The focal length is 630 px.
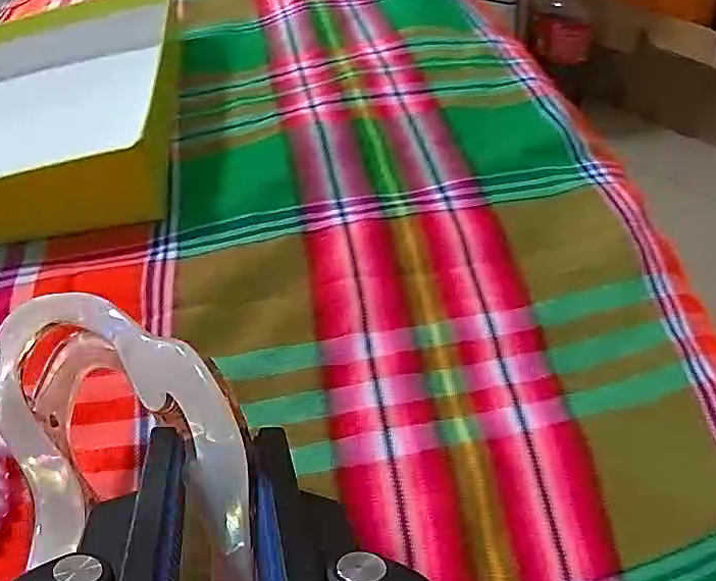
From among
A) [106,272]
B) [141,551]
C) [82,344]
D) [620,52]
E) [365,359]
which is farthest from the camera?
[620,52]

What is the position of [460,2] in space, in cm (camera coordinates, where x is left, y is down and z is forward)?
(-6.2, -15.4, 31.6)

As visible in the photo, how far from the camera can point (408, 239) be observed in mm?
204

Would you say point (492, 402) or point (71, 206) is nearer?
point (492, 402)

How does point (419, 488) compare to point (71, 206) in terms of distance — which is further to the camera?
point (71, 206)

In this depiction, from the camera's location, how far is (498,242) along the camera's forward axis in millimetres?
203

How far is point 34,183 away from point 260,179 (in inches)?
3.19

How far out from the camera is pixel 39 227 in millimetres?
206

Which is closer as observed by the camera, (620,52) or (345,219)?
(345,219)

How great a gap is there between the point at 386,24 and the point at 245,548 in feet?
0.874

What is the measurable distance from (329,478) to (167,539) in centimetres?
7.6

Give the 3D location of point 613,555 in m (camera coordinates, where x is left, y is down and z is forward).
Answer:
(-0.066, 0.063, 0.136)

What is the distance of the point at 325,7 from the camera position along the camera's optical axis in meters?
0.314

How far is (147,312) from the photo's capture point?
18.7cm

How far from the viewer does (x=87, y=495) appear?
106 millimetres

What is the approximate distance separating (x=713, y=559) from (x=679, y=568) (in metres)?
0.011

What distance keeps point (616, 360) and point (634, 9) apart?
3.211 feet

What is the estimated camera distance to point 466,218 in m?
0.210

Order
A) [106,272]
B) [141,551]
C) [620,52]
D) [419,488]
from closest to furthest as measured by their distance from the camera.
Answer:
[141,551] < [419,488] < [106,272] < [620,52]

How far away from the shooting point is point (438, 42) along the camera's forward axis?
282mm

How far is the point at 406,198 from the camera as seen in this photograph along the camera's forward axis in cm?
21.6

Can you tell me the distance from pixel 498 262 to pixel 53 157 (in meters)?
0.186

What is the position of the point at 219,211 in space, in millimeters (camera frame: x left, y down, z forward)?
(48, -28, 216)
